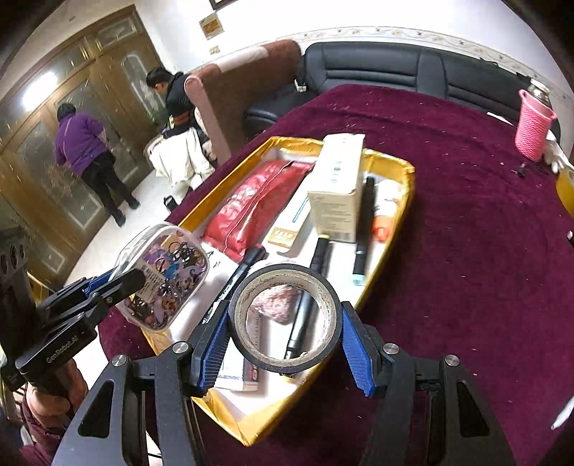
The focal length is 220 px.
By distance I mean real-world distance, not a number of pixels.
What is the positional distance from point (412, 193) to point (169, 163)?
1.773 metres

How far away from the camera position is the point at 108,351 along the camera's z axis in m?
0.210

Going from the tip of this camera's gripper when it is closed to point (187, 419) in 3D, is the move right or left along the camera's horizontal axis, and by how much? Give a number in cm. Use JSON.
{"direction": "left", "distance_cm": 2.9}

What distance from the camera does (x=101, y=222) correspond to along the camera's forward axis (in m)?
2.159

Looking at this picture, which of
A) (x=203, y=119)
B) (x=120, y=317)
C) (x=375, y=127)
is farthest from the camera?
(x=203, y=119)

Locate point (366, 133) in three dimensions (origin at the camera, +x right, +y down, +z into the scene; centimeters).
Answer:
(14.9, -20.8, 34.1)

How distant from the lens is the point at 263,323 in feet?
0.652

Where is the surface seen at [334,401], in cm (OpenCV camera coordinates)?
(4.2, 12.6, 14.6)

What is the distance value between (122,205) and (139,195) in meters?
0.373

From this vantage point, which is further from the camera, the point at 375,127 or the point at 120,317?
the point at 375,127

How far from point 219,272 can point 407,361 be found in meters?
0.219

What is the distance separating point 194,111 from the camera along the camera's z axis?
1231mm

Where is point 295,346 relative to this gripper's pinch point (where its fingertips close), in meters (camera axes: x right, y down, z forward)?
(0.008, 0.045, 0.040)

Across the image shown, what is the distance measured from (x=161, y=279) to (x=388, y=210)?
9.06 inches

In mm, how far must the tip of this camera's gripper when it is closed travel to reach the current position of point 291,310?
66

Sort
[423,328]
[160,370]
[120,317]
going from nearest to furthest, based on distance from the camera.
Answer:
[160,370] → [423,328] → [120,317]

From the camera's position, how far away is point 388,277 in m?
0.194

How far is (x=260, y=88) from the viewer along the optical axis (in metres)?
1.187

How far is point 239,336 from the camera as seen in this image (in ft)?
0.330

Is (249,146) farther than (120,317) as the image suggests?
Yes

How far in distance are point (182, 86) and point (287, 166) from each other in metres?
1.350

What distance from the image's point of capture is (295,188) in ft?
0.899

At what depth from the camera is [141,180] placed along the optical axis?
246.0cm

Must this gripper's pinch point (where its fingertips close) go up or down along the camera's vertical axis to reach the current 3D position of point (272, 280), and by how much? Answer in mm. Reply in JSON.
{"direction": "up", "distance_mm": 19}

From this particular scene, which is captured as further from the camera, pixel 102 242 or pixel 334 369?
pixel 102 242

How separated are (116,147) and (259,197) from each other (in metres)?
3.027

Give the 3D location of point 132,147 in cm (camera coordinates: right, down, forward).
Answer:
(-201.6, -133.9, 220.5)
